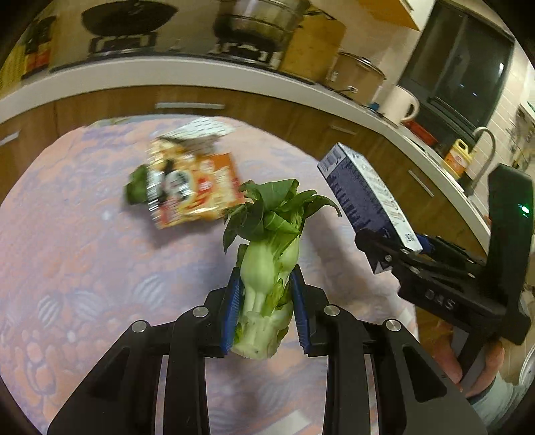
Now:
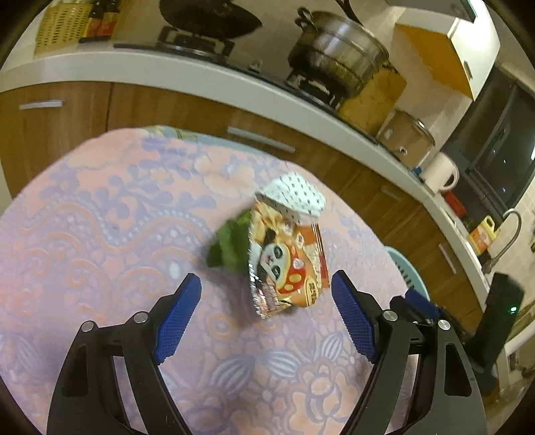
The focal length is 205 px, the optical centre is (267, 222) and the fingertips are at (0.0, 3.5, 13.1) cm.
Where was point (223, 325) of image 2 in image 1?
[143, 247]
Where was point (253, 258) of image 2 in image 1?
[156, 184]
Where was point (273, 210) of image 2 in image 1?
[170, 144]
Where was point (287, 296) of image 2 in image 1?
[192, 211]
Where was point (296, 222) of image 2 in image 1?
[198, 150]
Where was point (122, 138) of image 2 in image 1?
[68, 139]
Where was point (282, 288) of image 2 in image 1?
[188, 206]
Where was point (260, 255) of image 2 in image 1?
[162, 182]
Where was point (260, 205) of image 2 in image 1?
[156, 143]
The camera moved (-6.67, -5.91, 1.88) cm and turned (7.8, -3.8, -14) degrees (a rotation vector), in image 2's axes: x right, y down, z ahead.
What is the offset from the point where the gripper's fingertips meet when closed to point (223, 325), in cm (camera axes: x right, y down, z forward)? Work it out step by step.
In image 1: (143, 247)
Lens distortion: too large to triangulate
Depth by eye ≈ 13.6 cm
Right of the camera ≈ -3.3 cm
Down from the camera ≈ 7.6 cm
From the fingertips = (right, down, depth) - fingertips = (-3.3, 7.6, 13.6) - (0.0, 3.5, 13.1) = (-3.3, 4.1, 0.5) cm
Is that point where the fingertips would close? no
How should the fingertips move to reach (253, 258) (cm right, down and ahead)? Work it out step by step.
In image 1: (156, 184)
Lens distortion: too large to triangulate
Depth by eye ≈ 14.1 cm
Right of the camera = (x - centre x) · depth / focal length = (253 - 267) · 14.1 / 205 = -1.0 cm
Down from the camera = (y - centre y) · depth / focal length = (258 - 222) · 14.1 / 205 = 2.5 cm
From the fingertips = (right, down, depth) - fingertips = (-1.0, 2.5, 14.1) - (0.0, 3.5, 13.1) = (-1.0, -1.0, 1.0) cm
Is that point where the fingertips would close? maybe
